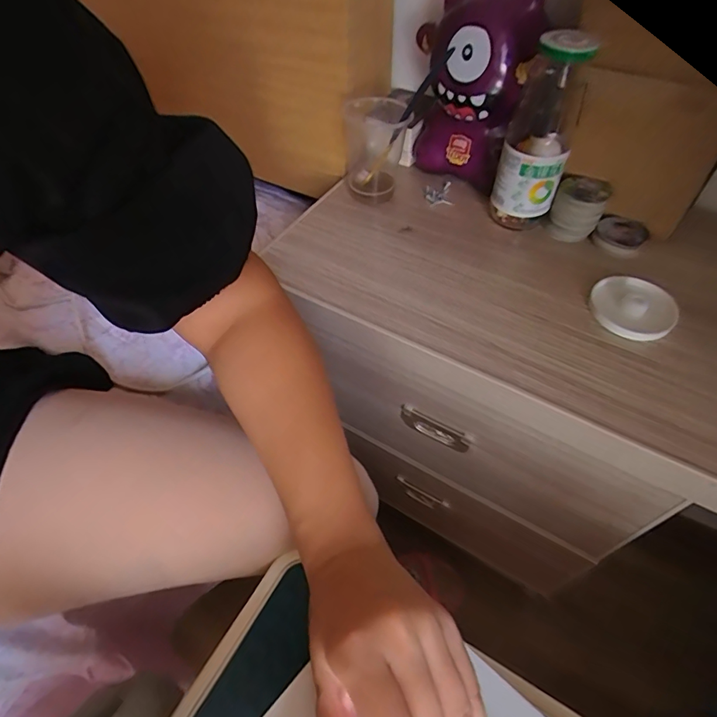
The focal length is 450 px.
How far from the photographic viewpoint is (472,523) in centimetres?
58.8

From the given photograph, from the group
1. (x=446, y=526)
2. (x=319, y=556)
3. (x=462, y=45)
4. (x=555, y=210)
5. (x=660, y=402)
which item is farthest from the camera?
(x=446, y=526)

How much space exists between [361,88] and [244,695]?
2.191ft

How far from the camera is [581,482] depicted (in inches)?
15.82

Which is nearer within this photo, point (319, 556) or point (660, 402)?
point (319, 556)

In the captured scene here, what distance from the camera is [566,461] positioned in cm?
38.9

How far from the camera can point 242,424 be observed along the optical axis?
1.042ft

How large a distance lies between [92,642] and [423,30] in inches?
26.25

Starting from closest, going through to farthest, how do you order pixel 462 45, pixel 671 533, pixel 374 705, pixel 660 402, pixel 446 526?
1. pixel 374 705
2. pixel 660 402
3. pixel 462 45
4. pixel 446 526
5. pixel 671 533

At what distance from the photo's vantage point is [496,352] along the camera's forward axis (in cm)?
37.9

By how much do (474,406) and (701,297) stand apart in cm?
23.6

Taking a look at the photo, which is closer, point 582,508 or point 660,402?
point 660,402

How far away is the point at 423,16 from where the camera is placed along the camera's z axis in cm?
46.2

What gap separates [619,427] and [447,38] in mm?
377

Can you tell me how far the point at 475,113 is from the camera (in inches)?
17.48

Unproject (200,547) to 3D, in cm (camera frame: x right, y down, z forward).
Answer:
(-11.2, 13.4, 32.2)

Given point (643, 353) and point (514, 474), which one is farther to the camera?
point (514, 474)

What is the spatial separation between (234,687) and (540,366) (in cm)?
39.2

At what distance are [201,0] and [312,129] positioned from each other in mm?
162

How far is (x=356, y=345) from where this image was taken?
435mm

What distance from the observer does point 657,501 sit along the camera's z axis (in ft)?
1.196

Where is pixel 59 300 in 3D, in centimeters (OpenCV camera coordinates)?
(-35.5, -6.9, 54.1)

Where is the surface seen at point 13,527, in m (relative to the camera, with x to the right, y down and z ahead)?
(-0.234, 0.115, 0.309)
